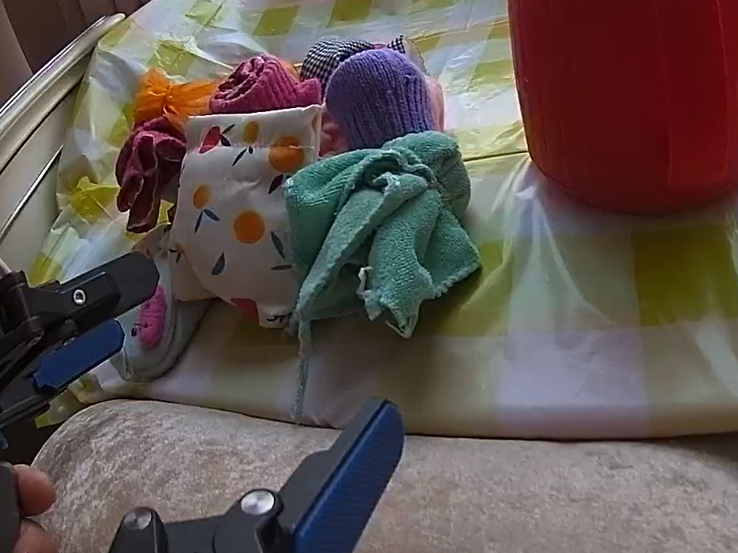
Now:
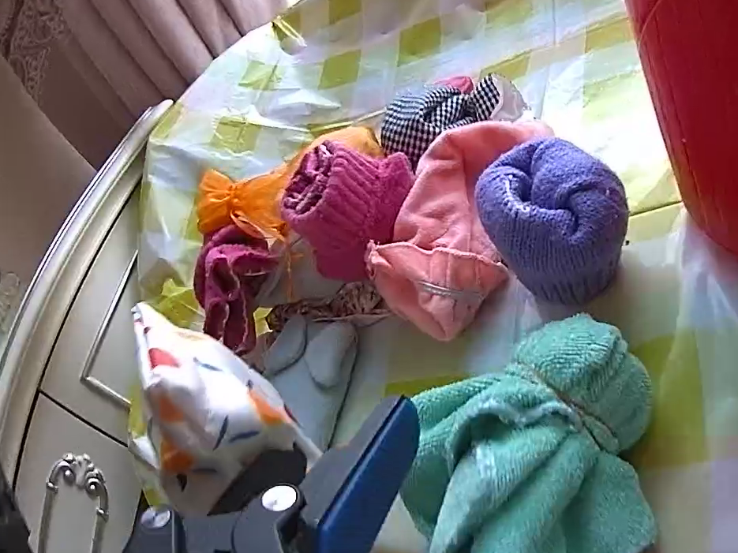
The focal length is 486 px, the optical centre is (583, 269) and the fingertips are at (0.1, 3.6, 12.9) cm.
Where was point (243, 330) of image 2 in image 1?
[149, 207]
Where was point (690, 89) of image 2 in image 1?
[533, 41]
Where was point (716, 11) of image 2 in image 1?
out of view
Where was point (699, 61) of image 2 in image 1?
[542, 20]
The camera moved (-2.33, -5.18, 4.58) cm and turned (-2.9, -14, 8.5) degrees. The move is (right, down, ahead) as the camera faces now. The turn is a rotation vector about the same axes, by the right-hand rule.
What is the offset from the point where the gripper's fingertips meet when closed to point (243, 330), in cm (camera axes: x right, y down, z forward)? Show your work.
Match in image 1: (149, 207)
Lens distortion: too large to triangulate
Estimated depth ≈ 24.3 cm
Right of the camera ≈ -20.9 cm
Down from the camera ≈ 3.7 cm
From the fingertips = (right, down, depth) - fingertips = (-20.9, 3.7, 24.3) - (0.1, 3.6, 12.9) = (-21.0, 0.1, 11.4) cm
If I closed now, would that point be between the fingertips? no
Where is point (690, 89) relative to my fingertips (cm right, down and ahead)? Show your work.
Match in image 1: (533, 41)
Lens distortion: too large to triangulate
Estimated depth ≈ 14.5 cm
Right of the camera ≈ 3.4 cm
Down from the camera ≈ -5.8 cm
From the fingertips = (right, down, depth) - fingertips = (3.4, -5.8, 14.5) - (0.1, 3.6, 12.9) = (3.3, -9.4, 1.6) cm
If I closed now, would that point be between the fingertips? no
